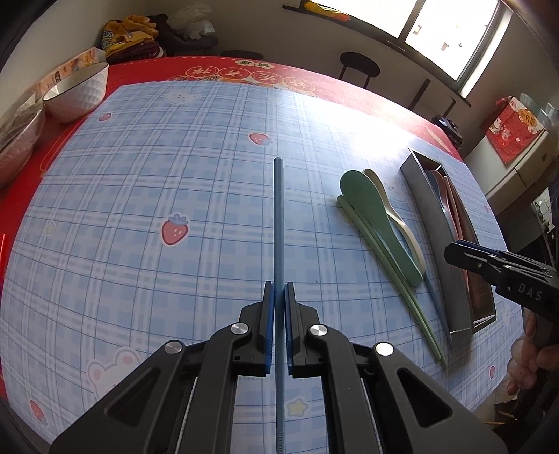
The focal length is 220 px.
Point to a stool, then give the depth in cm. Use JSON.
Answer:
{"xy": [357, 66], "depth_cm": 88.7}

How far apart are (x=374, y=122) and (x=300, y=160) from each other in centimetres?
26.2

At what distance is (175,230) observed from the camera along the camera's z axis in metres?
0.171

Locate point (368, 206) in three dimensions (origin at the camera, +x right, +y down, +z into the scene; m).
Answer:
(0.097, -0.028, 0.216)

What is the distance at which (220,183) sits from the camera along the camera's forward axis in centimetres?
20.6

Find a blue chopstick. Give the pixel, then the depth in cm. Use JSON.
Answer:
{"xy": [278, 223], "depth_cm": 14.1}

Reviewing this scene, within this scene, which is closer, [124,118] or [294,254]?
[294,254]

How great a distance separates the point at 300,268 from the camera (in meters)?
0.182

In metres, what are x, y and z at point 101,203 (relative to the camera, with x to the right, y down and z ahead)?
(-0.179, -0.029, 0.163)

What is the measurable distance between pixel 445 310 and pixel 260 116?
0.366m

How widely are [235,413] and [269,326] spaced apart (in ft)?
0.325

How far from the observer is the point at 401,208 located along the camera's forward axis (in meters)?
0.256

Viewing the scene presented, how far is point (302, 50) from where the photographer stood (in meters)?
0.879

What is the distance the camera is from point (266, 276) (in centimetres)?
17.1

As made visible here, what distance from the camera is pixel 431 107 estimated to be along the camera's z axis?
43.39 inches

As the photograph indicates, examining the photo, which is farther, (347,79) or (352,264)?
(347,79)

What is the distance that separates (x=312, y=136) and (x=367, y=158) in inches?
3.59

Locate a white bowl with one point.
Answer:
[79, 93]

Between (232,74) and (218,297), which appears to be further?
(232,74)

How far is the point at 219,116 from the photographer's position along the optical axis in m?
0.266
